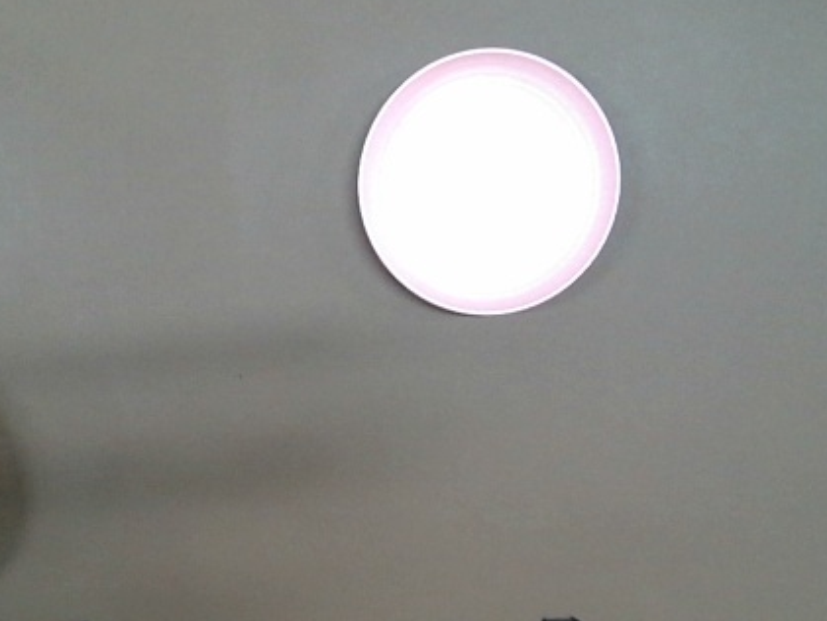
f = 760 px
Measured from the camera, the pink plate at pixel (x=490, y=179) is 58.7 cm away.
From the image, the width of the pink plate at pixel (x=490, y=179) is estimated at 20.0 cm.
